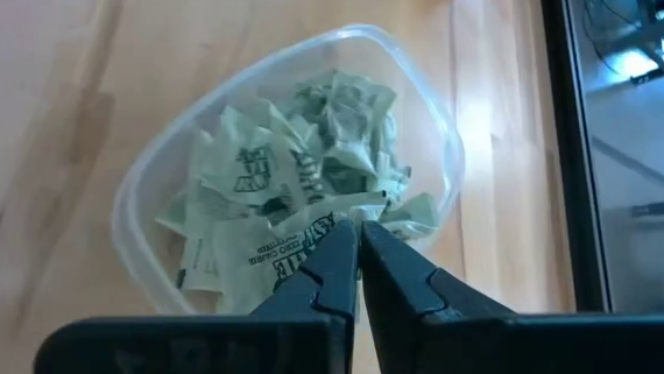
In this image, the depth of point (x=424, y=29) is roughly 0.267 metres.
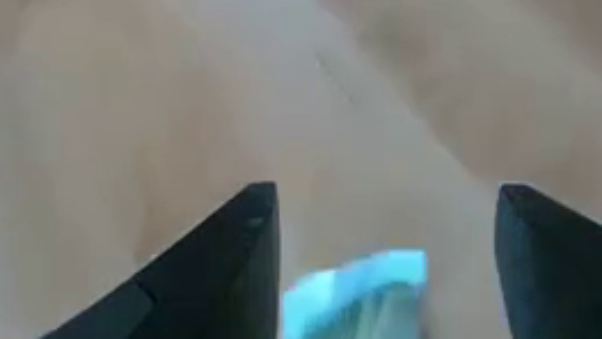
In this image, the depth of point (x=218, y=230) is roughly 0.090 metres.
